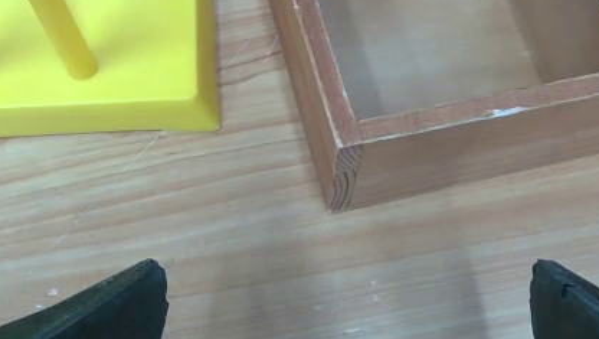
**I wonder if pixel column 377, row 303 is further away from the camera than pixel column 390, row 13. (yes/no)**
No.

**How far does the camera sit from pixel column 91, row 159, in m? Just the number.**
0.202

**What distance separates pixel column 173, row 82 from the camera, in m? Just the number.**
0.195

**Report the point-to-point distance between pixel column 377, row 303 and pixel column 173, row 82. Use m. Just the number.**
0.091

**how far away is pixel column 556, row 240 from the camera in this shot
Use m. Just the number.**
0.191

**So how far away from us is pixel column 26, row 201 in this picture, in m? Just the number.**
0.196

